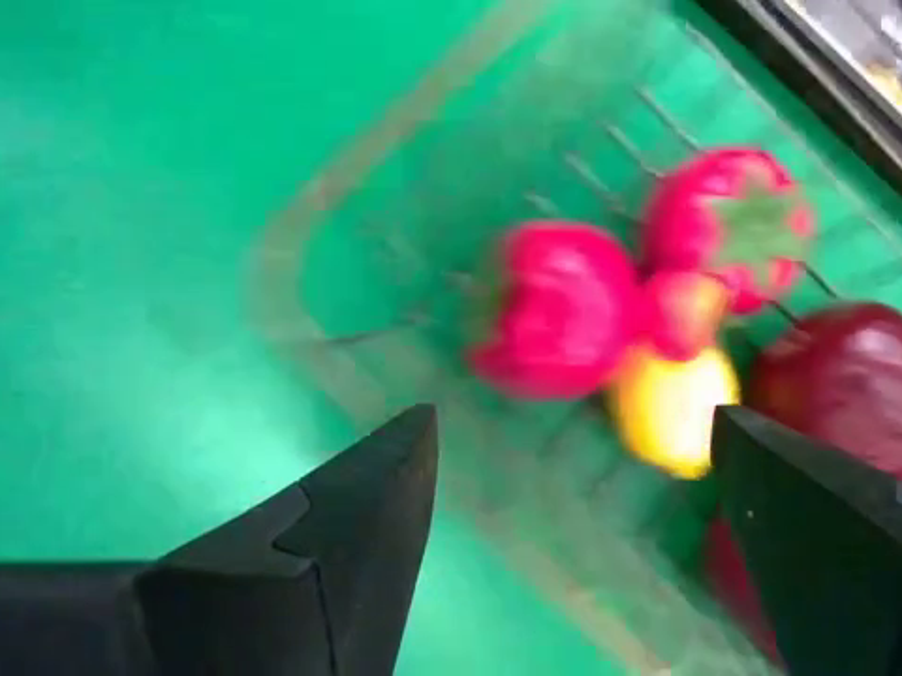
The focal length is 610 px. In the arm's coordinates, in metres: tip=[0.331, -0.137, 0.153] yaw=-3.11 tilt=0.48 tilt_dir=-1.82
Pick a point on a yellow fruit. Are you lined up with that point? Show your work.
Yellow fruit: pixel (668, 393)
Where the gripper would land: (506, 412)
Error right in the image: about 0.057 m
Error up in the image: about 0.009 m
Image right, in the arm's axes = (cos(yaw), sin(yaw)) = (cos(-3.11), sin(-3.11)) = (-1.000, -0.032)
Image up, in the arm's axes = (-sin(yaw), cos(yaw)) = (0.032, -1.000)
Move = error right * image right + error up * image up = 0.057 * (-1.000, -0.032) + 0.009 * (0.032, -1.000) = (-0.057, -0.011) m
Goal = tip + move = (0.331, -0.137) + (-0.057, -0.011) = (0.274, -0.148) m
Distance to move = sqrt((-0.057)^2 + (-0.011)^2) = 0.058 m
Lined up (within 0.02 m)? 0.058 >= 0.02, so no
